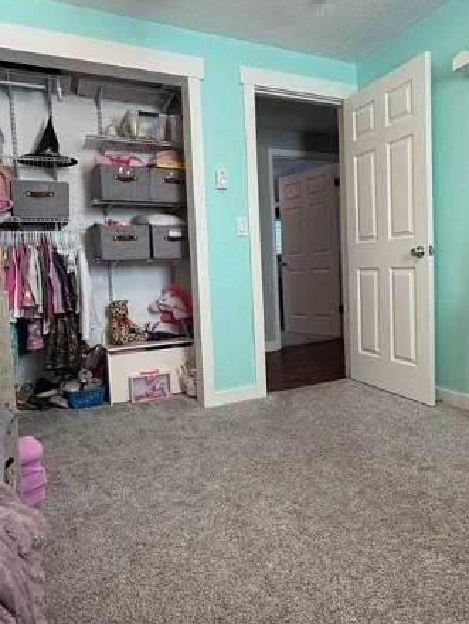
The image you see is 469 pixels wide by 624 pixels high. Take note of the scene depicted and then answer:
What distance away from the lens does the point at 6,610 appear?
745 mm

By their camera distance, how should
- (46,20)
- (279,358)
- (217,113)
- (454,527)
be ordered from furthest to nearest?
(279,358) > (217,113) > (46,20) > (454,527)

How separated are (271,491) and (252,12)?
7.90ft

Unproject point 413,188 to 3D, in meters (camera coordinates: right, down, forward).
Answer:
(1.00, -0.69, 2.44)

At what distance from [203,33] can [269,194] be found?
2.26 meters

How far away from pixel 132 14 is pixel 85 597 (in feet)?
8.75

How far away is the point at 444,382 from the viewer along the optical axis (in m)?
2.56

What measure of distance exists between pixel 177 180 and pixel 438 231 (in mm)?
1663

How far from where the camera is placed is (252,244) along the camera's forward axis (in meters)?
2.84

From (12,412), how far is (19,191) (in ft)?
5.61

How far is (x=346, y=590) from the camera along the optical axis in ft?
3.70

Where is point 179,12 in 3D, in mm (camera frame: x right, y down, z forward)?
(-295, -1631, 2380)

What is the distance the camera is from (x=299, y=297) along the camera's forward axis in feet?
17.8

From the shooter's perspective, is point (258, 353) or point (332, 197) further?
point (332, 197)

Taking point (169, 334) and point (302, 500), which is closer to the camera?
point (302, 500)

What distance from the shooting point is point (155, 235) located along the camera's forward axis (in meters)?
2.92

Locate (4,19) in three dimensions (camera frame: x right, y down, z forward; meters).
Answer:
(-1.14, -1.46, 2.22)

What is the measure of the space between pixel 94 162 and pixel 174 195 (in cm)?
66

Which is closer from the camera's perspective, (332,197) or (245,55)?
(245,55)

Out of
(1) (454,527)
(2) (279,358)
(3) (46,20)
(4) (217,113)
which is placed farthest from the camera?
(2) (279,358)

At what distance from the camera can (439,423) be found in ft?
7.21

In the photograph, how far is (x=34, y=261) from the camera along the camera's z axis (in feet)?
9.15

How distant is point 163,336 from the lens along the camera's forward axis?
3.14 metres
